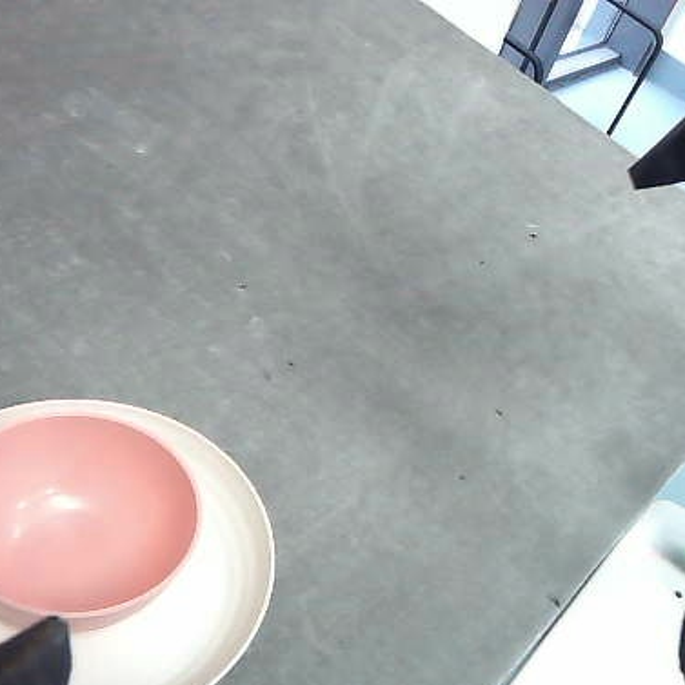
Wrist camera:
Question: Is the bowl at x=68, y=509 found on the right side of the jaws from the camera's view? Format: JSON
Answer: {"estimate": false}

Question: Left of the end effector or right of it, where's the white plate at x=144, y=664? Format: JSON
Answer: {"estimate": "left"}

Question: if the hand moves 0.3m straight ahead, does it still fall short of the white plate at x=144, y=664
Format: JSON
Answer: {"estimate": false}

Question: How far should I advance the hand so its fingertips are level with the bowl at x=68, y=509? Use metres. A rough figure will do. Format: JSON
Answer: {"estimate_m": 0.32}

